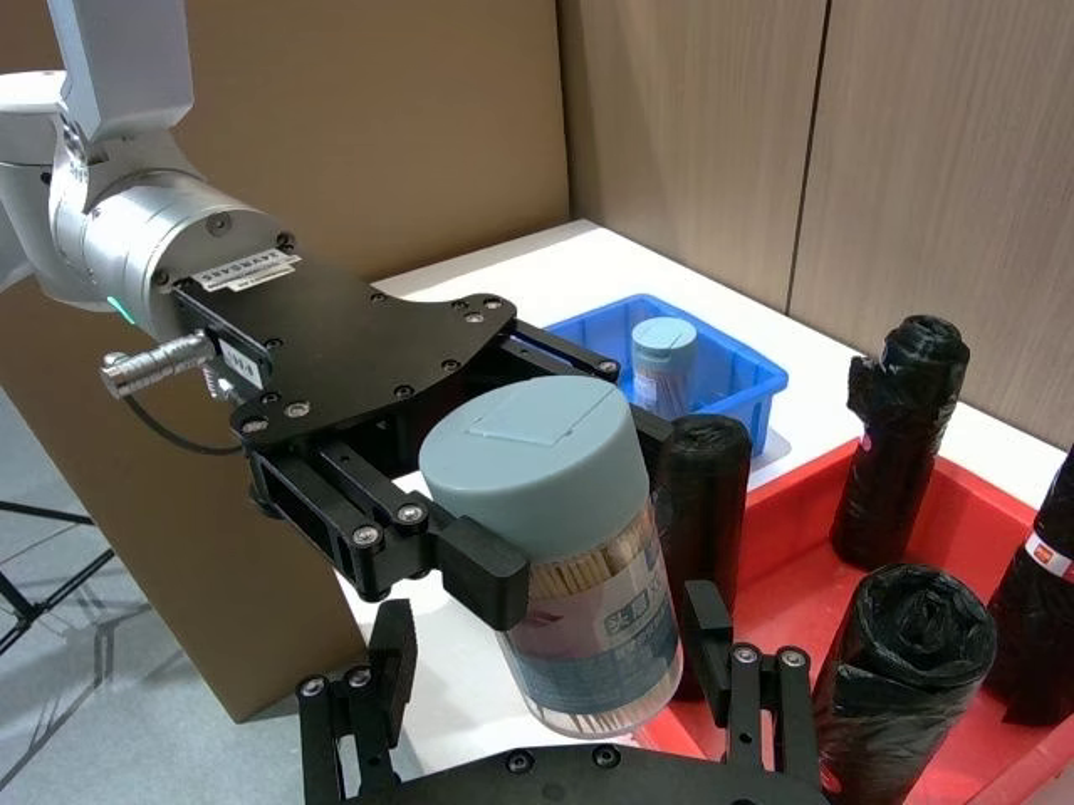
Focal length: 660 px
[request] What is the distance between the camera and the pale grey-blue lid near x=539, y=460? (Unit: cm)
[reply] That's 13.1 cm.
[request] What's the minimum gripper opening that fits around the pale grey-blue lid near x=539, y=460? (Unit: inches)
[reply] Close to 1.7 in.
